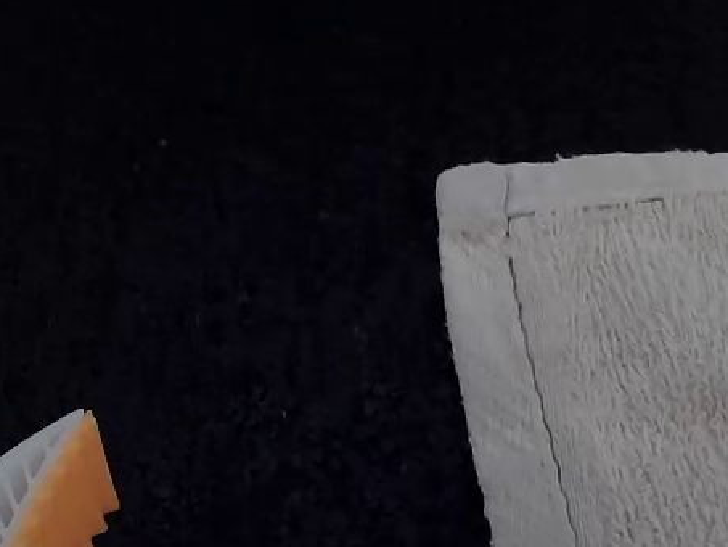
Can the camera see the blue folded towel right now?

Nope.

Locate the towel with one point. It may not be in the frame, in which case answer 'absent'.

666,374

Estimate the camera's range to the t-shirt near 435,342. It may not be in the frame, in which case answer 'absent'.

absent

